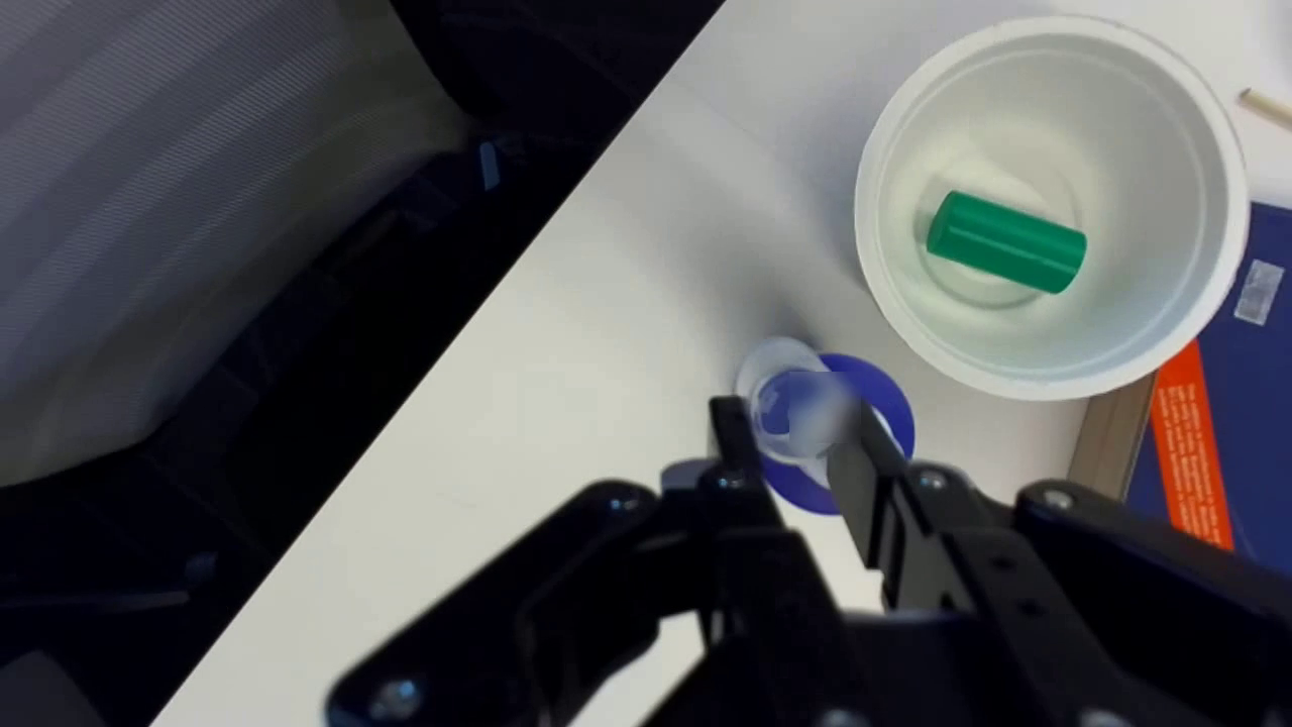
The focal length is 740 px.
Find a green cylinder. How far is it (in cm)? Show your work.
Location: (1006, 243)
Edge pixels: (933, 218), (1080, 268)
Apparent size = √((1080 − 933)² + (268 − 218)²) = 155 px
Actual size ≈ 6.7 cm
Distance = focal length × actual size ÷ apparent size = 740 × 6.7 ÷ 155 = 32.0 cm
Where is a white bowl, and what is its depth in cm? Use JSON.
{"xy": [1161, 150], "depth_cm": 32.4}
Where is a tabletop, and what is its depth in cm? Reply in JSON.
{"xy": [566, 353], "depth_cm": 37.7}
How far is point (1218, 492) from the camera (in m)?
0.32
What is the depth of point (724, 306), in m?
0.37
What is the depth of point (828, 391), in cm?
17.3
